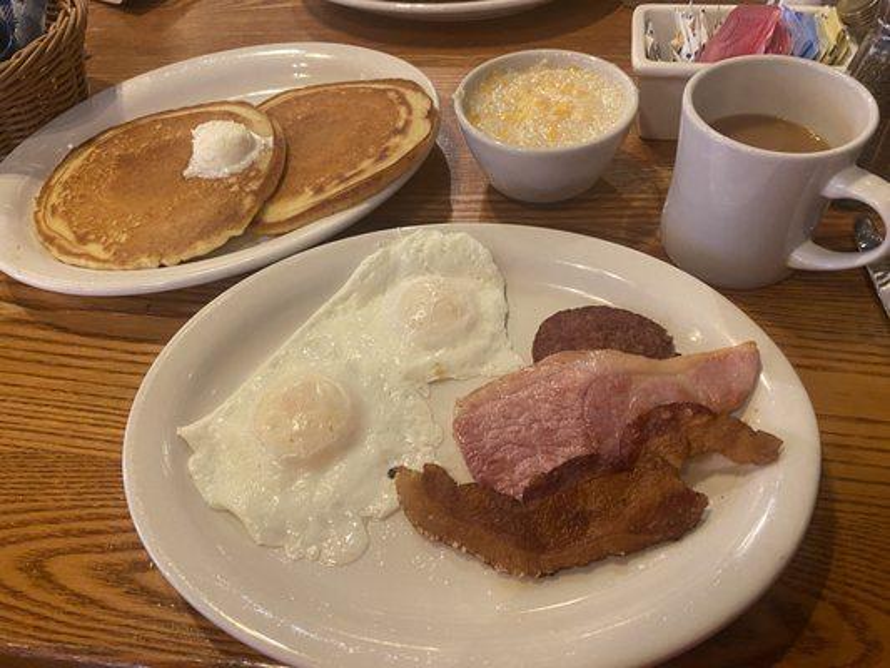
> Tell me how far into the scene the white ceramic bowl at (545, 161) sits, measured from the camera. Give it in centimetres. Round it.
about 59 cm
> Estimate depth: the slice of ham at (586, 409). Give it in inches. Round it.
about 20 in
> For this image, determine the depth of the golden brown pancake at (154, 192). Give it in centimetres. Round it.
about 64 cm
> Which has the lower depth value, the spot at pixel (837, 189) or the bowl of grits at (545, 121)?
the spot at pixel (837, 189)
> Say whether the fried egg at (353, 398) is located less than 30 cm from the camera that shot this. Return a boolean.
false
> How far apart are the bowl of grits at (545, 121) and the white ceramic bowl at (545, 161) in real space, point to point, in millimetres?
about 35 mm
